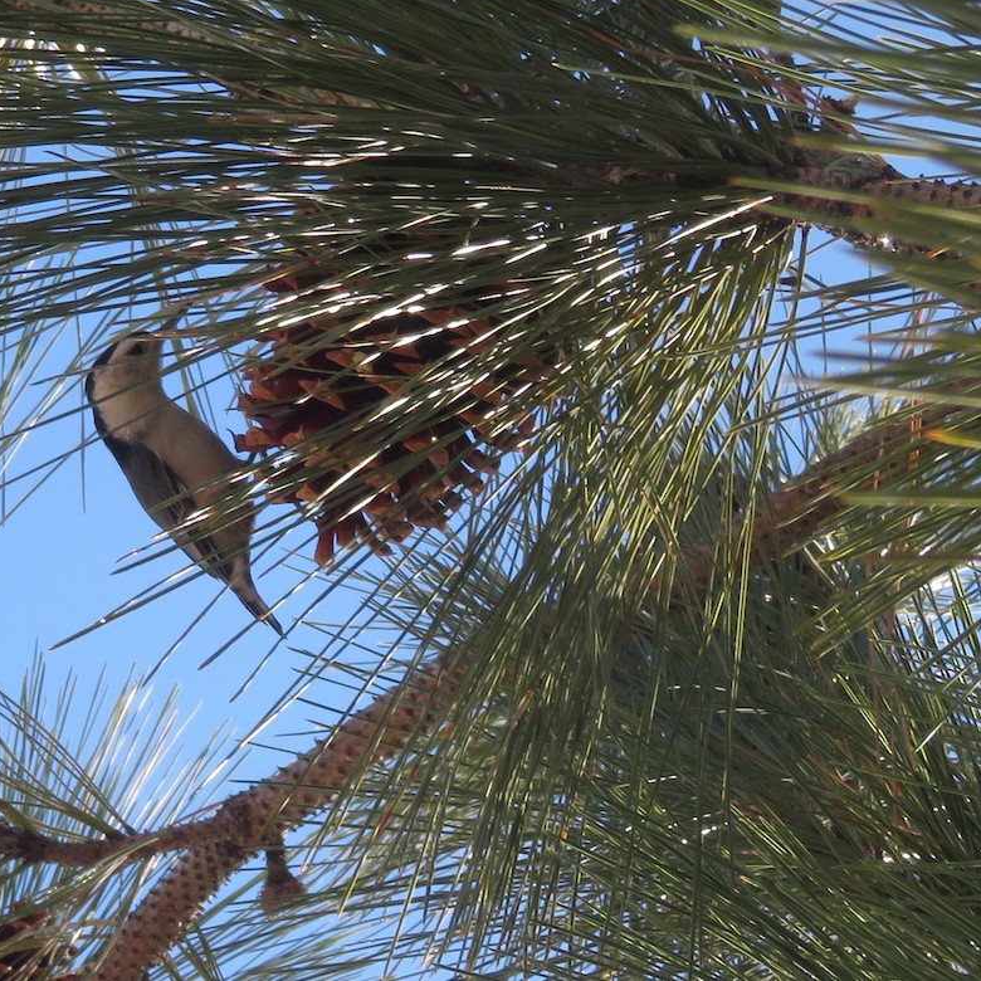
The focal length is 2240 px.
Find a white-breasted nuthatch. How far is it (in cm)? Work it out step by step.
Location: (172, 465)
Edge pixels: (106, 350), (281, 634)
Apparent size = sqrt((281 - 106)^2 + (634 - 350)^2) = 334 px
Real size: about 13.5 cm
Distance from the camera = focal length * real size / apparent size = 2240 * 13.5 / 334 = 90.5 cm
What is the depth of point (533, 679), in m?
0.611
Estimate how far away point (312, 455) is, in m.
0.583
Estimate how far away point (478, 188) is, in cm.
55.8
